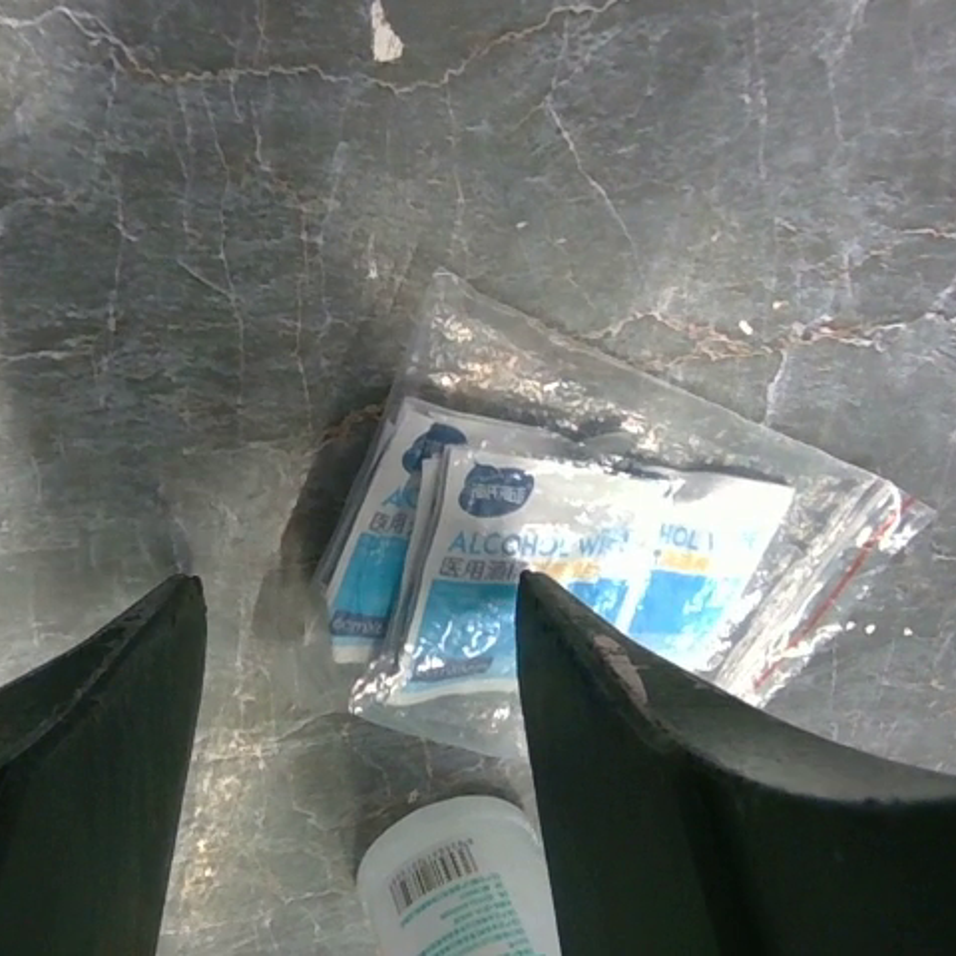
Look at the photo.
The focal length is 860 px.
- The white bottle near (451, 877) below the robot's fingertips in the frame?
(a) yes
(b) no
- a
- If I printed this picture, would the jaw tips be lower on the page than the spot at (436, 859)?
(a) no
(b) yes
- a
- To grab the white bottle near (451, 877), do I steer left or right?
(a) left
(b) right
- b
